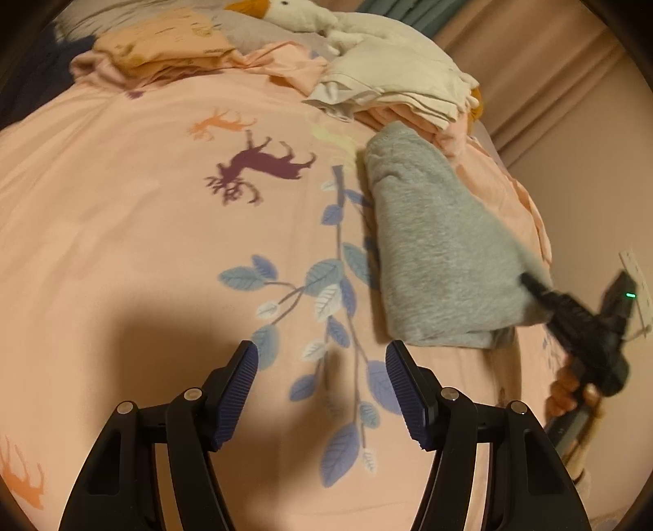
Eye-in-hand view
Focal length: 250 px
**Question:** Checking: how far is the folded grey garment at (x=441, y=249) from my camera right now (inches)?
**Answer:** 7.6 in.

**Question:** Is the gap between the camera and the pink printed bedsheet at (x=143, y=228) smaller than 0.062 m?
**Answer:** No.

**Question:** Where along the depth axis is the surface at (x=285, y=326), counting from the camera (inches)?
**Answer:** 5.9 in.

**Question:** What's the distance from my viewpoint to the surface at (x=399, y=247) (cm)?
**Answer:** 19.2 cm.

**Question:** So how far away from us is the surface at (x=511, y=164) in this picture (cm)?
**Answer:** 115.8 cm.

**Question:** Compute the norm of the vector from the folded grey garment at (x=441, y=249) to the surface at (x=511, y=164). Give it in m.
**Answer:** 1.629 m.

